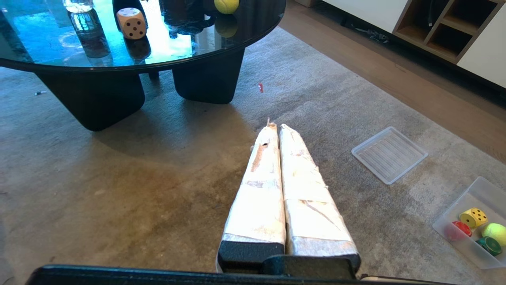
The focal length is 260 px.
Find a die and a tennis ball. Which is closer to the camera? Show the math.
Die: pixel (129, 15), depth ~ 53.8 cm
Tennis ball: pixel (494, 230), depth ~ 76.4 cm
Compare the depths: 53.8 < 76.4
Closer to the camera: die
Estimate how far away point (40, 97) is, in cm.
104.4
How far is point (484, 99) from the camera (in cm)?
131.9
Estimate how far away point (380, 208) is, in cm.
84.4
